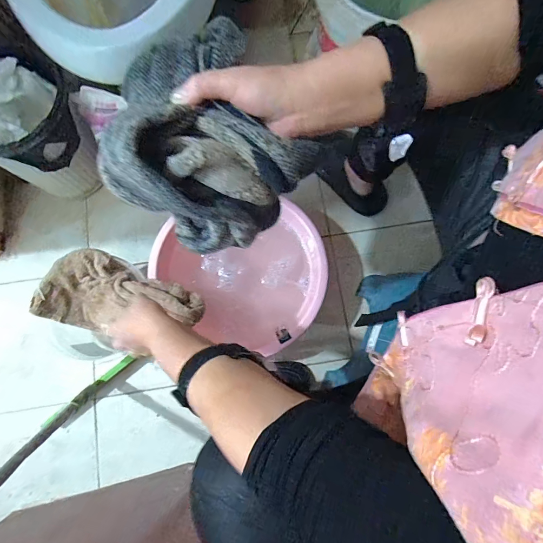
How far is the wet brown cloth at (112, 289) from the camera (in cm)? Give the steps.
Endpoints: (45, 277), (200, 320)
Real size ~ 31.2 cm
Size in pixels = sqrt((200 - 45)**2 + (320 - 277)**2) = 161 px
Focal length ~ 330 px
Distance from the camera = focal length * real size / size in pixels = 330 * 31.2 / 161 = 64.0 cm
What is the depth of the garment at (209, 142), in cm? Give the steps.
Endpoints: (130, 65), (279, 214)
Real size ~ 19.3 cm
Size in pixels = sqrt((279 - 130)**2 + (214 - 65)**2) = 211 px
Distance from the camera = focal length * real size / size in pixels = 330 * 19.3 / 211 = 30.2 cm
